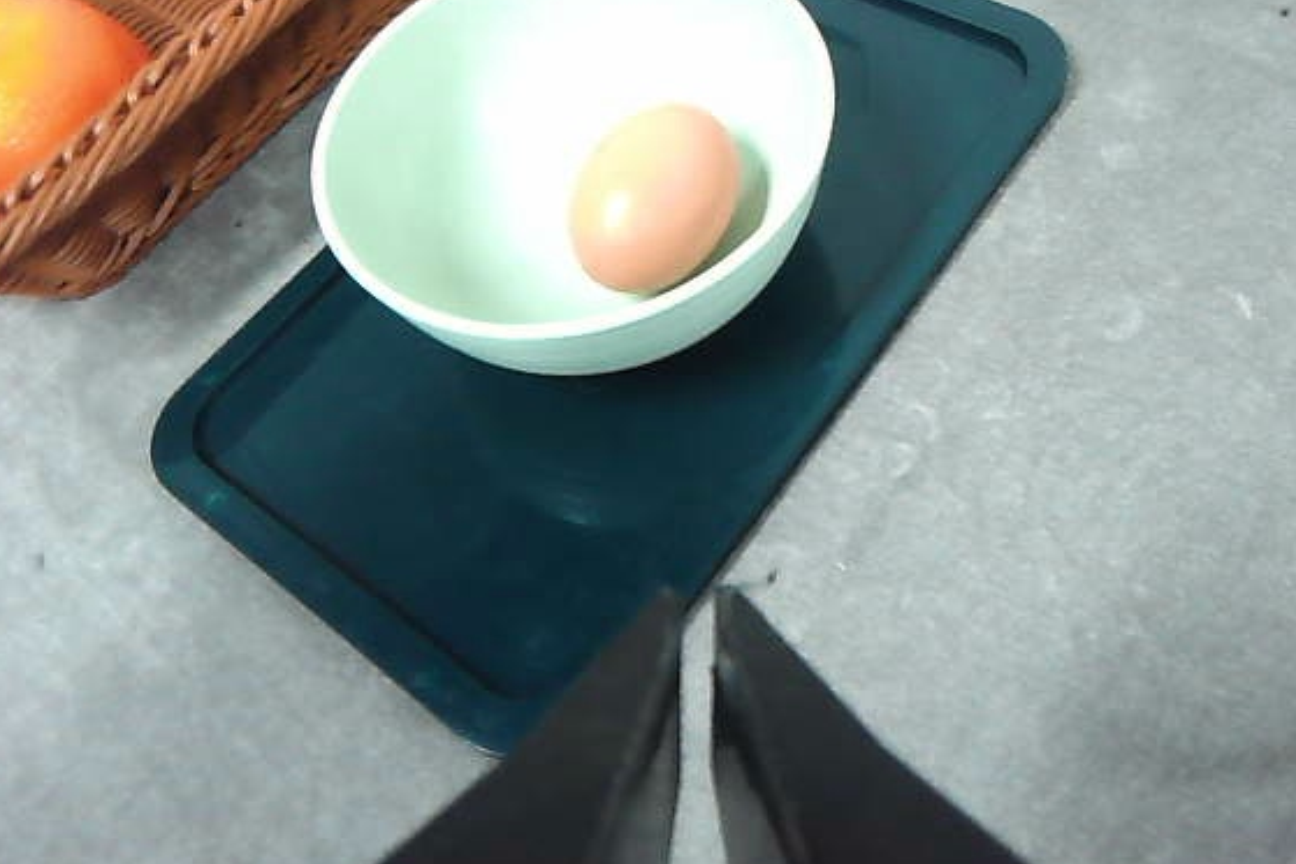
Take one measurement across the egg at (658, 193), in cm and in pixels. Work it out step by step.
Physical size: about 5.5 cm
Edges: (588, 276), (721, 121)
Apparent size = sqrt((721 - 588)^2 + (276 - 121)^2) = 204 px
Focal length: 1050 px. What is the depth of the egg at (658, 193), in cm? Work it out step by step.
Distance = focal length * physical size / apparent size = 1050 * 5.5 / 204 = 28.3 cm
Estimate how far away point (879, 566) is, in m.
0.26
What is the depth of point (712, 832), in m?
0.24
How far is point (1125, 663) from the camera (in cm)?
24.0
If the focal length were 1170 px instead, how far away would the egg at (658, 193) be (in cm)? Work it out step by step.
Distance = focal length * physical size / apparent size = 1170 * 5.5 / 204 = 31.5 cm
